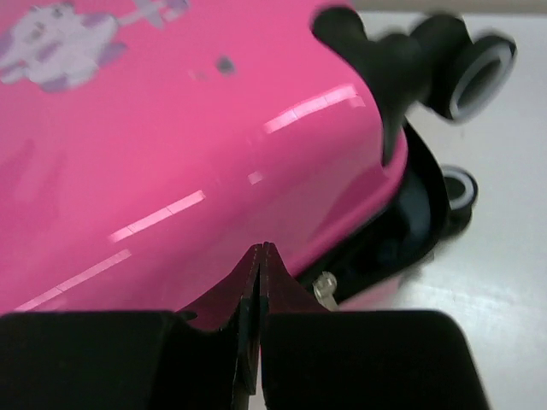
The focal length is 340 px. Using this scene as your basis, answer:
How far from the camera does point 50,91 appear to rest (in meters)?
0.20

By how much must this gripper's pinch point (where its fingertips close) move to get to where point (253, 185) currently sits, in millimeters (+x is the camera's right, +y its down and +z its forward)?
(-5, -29, 10)

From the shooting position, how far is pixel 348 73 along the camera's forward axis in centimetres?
16.4

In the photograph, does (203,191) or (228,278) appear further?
(203,191)

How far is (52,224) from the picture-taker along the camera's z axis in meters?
0.15

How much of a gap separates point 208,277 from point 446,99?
16.9 centimetres

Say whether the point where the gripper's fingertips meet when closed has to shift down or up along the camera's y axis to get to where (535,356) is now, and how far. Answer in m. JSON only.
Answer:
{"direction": "down", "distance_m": 0.105}

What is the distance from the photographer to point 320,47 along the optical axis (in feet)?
0.56

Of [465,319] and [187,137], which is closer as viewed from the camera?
[187,137]

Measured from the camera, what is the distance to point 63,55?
0.22m

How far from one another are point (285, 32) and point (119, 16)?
0.12 m

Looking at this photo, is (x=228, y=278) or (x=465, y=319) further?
(x=465, y=319)

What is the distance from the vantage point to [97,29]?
22.3cm

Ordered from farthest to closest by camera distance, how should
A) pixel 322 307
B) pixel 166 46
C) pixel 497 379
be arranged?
1. pixel 497 379
2. pixel 166 46
3. pixel 322 307

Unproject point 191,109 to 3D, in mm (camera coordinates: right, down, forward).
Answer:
(-42, -49, 168)

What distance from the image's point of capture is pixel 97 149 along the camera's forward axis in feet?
0.56

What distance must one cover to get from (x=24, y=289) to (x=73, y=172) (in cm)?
5.8

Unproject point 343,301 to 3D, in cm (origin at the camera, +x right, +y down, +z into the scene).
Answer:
(4.5, 6.2, 22.2)

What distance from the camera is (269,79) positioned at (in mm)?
167

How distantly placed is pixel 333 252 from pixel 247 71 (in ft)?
0.40

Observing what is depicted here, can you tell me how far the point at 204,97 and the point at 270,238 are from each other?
0.260 ft

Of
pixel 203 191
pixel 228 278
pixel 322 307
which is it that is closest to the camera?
pixel 322 307

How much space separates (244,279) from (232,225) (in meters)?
0.06

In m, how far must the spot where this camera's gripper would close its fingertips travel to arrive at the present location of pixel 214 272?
0.04

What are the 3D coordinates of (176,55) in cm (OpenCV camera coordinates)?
(-5.6, -8.6, 19.0)

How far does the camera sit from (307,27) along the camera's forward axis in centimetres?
17.9

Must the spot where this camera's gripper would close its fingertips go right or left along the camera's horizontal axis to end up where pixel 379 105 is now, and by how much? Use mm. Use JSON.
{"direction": "right", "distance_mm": 57}
